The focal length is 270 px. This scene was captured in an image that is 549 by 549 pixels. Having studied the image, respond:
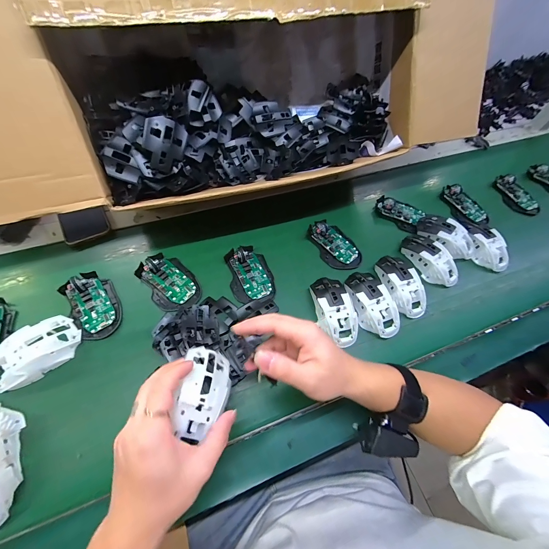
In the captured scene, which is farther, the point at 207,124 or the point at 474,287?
the point at 474,287

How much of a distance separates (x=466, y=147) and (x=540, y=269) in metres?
0.357

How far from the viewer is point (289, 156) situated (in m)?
0.426

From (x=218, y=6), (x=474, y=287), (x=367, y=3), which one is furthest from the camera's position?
(x=474, y=287)

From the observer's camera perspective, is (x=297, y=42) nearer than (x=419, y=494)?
Yes

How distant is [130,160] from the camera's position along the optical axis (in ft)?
1.161

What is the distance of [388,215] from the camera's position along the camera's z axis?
1.804 ft

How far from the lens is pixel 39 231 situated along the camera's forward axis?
47.4cm

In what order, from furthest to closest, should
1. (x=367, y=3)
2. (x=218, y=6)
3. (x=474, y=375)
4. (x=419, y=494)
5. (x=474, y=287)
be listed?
(x=419, y=494) → (x=474, y=287) → (x=474, y=375) → (x=367, y=3) → (x=218, y=6)

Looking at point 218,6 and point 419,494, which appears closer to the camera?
point 218,6

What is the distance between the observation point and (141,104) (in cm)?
35.8

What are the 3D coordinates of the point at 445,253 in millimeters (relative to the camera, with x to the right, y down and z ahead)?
(307, -37, 475)

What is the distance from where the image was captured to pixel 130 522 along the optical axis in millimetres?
215

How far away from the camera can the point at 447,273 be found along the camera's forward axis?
468mm

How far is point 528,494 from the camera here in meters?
0.239

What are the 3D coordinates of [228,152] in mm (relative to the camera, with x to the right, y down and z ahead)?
(-74, -197, 429)

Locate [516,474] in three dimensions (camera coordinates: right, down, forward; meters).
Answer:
(0.229, 0.190, 0.251)

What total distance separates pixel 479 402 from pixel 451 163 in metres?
0.725

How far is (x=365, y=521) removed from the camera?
351 mm

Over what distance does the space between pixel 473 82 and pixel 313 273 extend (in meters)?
0.471

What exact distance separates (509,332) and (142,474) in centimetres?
55.4

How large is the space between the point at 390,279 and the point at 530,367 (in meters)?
1.044

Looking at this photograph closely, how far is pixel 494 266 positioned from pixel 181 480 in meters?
0.590
